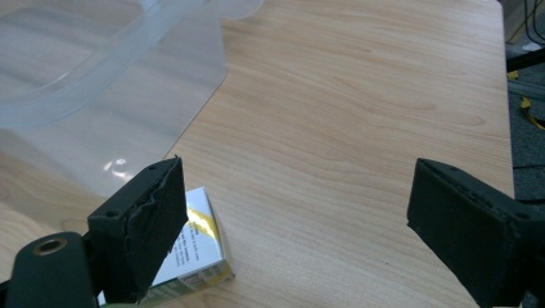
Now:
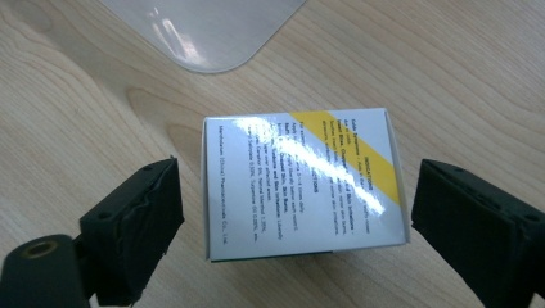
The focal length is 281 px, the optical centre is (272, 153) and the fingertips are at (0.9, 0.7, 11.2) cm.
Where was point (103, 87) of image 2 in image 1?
[44, 225]
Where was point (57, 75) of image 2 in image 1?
[10, 226]
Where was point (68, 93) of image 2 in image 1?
[18, 236]
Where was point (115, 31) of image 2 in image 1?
[53, 186]
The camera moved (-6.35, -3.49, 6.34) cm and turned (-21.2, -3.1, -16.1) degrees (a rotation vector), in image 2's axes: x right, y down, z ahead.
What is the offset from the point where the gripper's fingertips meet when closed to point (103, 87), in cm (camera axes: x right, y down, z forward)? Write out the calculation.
In image 1: (44, 225)
Lens distortion: small
With the camera's turn undone = (44, 225) rotated by (21.2, 3.1, 16.1) degrees = (69, 58)
Shift in x = 69 - 103 = -34 px
Pixels from centre = 69 - 272 = -203 px
Depth = (focal length · move right - pixels from centre · move ahead) / shift = (281 · (-6.35) - (-203) · 6.34) / (-34) = (-1784.35 - (-1287.02)) / (-34) = -497.33 / (-34) = 14.6 cm
Right of the camera = (x - centre x) · depth / focal length = (103 - 272) · 14.6 / 281 = -8.8 cm
Down from the camera = (y - centre y) · depth / focal length = (87 - 153) · 14.6 / 281 = -3.4 cm
Offset = (right, down, depth) - fingertips = (-8.8, -3.4, 14.6) - (0.9, 0.7, 11.2) = (-9.7, -4.1, 3.4) cm
Between the fingers? no
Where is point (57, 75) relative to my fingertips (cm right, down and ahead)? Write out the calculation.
In image 1: (10, 226)
Lens distortion: small, but the shift is too small to rely on once the turn is undone
Depth by eye ≈ 13.6 cm
Right of the camera ≈ -10.5 cm
Down from the camera ≈ -3.9 cm
Offset = (right, down, depth) - fingertips = (-10.5, -3.9, 13.6) - (0.9, 0.7, 11.2) = (-11.4, -4.6, 2.4) cm
Between the fingers? no
